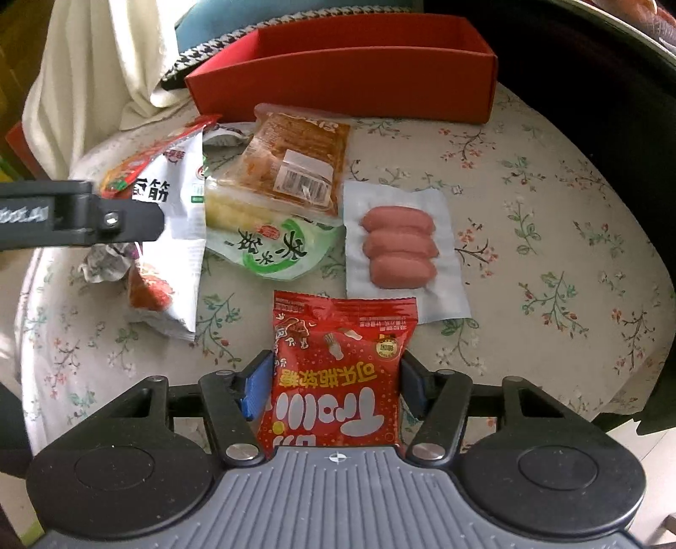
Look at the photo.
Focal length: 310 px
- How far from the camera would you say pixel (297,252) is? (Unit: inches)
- 8 inches.
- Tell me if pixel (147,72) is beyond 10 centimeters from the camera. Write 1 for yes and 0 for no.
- 1
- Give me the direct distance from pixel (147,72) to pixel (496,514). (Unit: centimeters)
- Roughly 51 centimeters.
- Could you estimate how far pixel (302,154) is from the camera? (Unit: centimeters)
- Around 20 centimeters.
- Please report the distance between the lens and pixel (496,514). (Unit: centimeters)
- 4 centimeters, roughly.
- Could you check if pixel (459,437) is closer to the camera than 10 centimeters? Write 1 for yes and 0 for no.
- 1
